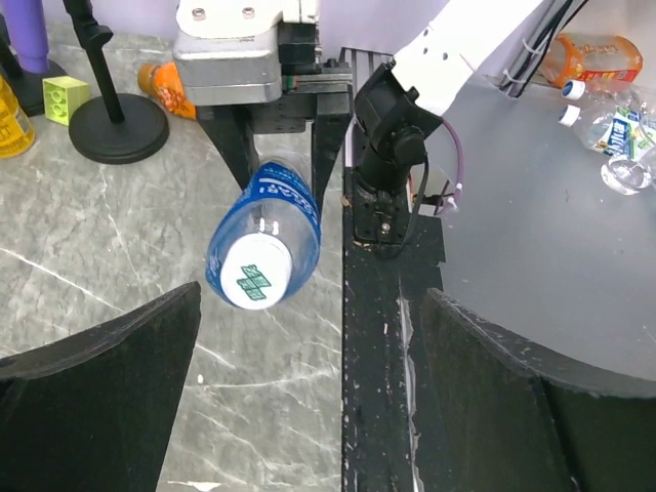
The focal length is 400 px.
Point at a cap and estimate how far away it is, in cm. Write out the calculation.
Position in the image: (256, 271)
Edges: (244, 307), (269, 234)
Size in the image = √((269 − 244)² + (307 − 234)²) = 77 px
True size ≈ 3.5 cm
Depth = focal length × true size / size in the image = 400 × 3.5 / 77 = 18.2 cm
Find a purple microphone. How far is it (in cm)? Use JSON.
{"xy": [26, 31], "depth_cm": 37.5}
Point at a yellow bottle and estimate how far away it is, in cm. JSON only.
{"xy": [16, 130], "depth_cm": 44.5}
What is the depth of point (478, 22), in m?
0.350
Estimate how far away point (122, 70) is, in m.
0.567
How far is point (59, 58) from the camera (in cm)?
55.8
